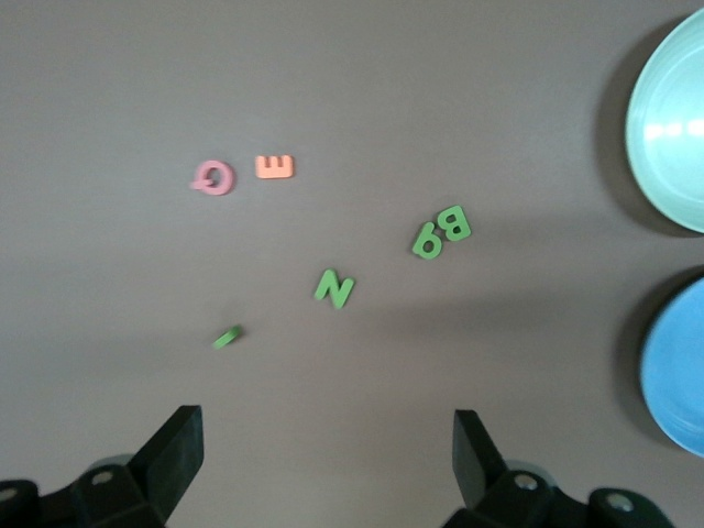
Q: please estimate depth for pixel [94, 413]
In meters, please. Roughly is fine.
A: Somewhere near 0.45 meters.
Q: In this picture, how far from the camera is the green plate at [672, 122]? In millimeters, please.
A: Looks like 381 millimeters.
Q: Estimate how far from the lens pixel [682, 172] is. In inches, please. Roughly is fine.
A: Looks like 15 inches.
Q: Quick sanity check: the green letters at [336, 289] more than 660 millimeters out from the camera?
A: nope
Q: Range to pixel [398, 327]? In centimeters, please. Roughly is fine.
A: Around 43 centimeters.
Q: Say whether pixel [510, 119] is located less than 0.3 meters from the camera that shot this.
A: nope
